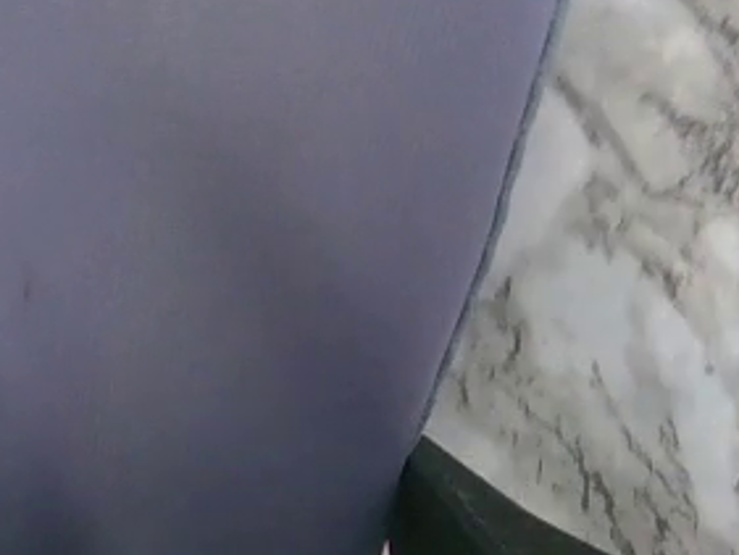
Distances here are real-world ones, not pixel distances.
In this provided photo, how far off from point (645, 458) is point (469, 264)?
75mm

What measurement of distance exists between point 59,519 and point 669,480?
0.106m

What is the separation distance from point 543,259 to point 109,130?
82 mm

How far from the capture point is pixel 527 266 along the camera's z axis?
16.7 cm

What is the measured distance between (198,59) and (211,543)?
57mm

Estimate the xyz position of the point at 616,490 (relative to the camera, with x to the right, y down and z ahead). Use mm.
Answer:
(41, 36, 181)

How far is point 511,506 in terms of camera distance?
114 millimetres

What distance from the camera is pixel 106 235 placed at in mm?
109

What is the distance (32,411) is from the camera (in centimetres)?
11.4

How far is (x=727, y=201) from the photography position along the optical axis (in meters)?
0.164

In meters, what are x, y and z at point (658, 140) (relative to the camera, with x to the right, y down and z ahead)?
(0.041, -0.020, 0.161)

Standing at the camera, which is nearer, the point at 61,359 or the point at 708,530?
the point at 61,359

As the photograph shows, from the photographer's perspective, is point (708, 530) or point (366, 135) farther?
point (708, 530)

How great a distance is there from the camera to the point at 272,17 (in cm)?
10.4

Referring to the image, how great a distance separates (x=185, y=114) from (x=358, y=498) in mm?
51

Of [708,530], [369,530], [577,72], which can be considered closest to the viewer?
[369,530]

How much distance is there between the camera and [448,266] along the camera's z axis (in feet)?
0.386

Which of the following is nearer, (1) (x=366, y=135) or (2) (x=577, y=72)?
(1) (x=366, y=135)

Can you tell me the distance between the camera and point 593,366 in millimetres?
173

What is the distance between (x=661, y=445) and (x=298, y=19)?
4.18 inches

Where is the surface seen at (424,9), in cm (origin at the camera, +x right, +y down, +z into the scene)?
(0.5, -2.7, 10.6)

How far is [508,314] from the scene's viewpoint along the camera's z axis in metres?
0.170

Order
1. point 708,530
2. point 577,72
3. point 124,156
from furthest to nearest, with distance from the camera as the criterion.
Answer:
point 708,530, point 577,72, point 124,156
